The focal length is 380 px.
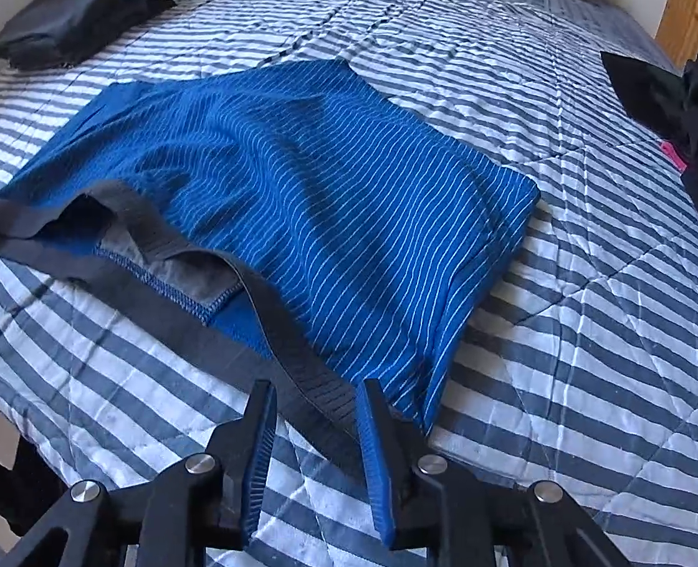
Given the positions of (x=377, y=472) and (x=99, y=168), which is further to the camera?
(x=99, y=168)

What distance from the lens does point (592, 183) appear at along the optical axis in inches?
9.87

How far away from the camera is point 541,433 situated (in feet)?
0.493

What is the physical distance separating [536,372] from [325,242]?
0.121m

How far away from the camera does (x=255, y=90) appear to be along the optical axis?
0.885ft

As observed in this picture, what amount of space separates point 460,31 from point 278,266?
1.393ft

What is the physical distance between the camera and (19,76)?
40.8 cm

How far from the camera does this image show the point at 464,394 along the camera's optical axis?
16.1cm

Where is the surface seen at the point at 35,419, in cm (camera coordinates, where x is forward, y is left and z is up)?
(12.4, 14.3, -6.3)

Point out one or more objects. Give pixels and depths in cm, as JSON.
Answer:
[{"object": "striped quilt", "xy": [563, 390], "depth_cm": 16.2}]

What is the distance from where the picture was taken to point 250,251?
18.9 centimetres

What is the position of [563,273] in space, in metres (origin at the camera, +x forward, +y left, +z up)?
(0.202, -0.127, 0.006)

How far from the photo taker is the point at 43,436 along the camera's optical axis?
0.122 metres

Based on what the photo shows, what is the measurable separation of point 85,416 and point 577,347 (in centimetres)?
24.7

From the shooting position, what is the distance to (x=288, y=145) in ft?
0.738

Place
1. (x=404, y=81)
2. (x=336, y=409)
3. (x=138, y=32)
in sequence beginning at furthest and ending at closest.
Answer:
1. (x=138, y=32)
2. (x=404, y=81)
3. (x=336, y=409)

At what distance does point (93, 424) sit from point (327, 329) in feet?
0.394

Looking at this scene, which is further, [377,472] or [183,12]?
[183,12]
